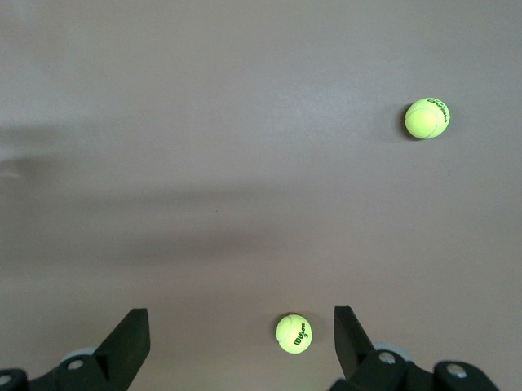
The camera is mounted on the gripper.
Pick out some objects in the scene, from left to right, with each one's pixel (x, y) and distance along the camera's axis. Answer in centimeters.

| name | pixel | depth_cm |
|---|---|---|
| yellow tennis ball | [294, 333] | 57.1 |
| yellow tennis ball | [426, 118] | 49.6 |

